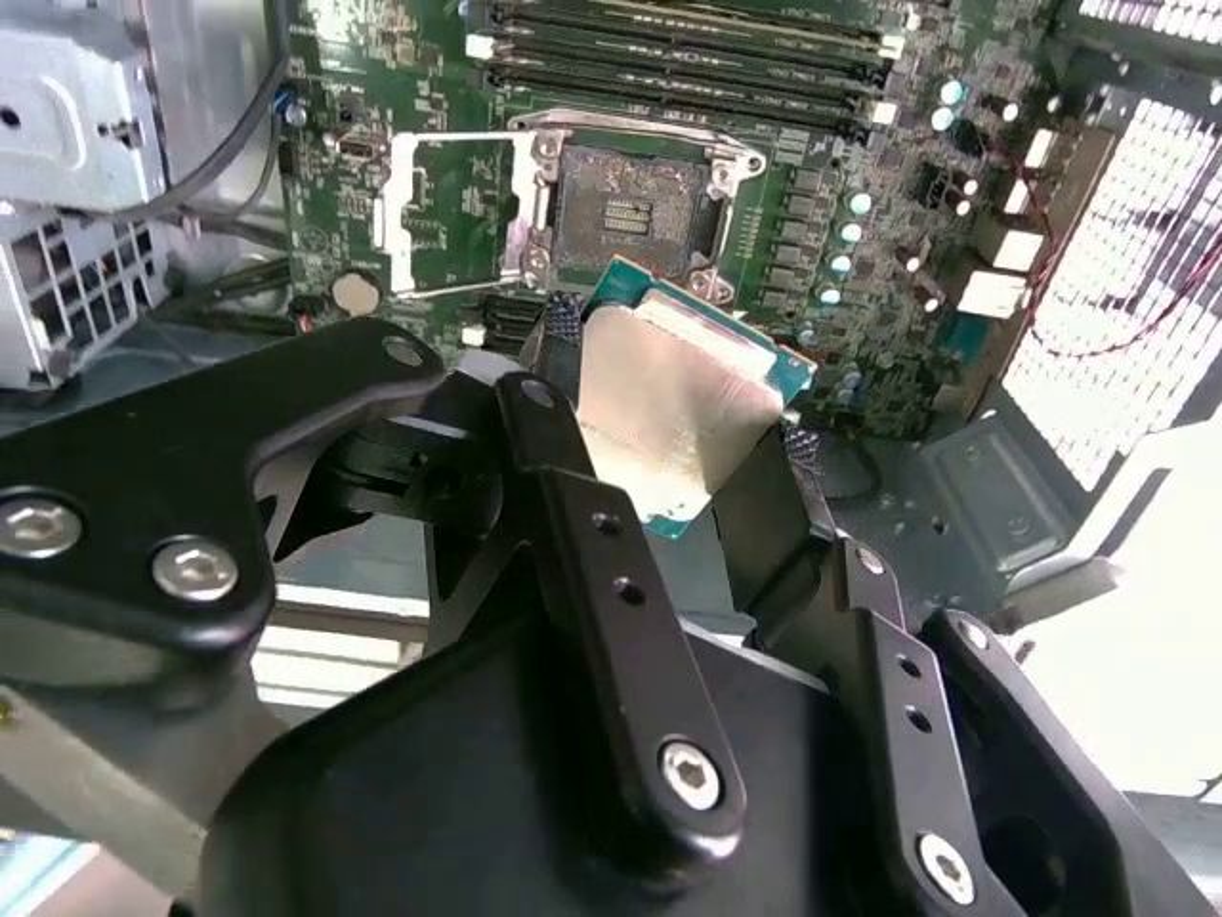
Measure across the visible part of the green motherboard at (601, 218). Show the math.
Actual span ≈ 28.6 cm
Edge pixels: (289, 218), (974, 218)
Span in the image = 974 - 289 = 685 px
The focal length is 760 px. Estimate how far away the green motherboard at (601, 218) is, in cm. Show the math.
Distance = focal length * actual span / span in the image = 760 * 28.6 / 685 = 31.7 cm
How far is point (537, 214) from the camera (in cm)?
30.8
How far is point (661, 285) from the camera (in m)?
0.139
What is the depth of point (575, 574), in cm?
7.7
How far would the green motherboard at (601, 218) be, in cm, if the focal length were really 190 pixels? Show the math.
Distance = focal length * actual span / span in the image = 190 * 28.6 / 685 = 7.9 cm
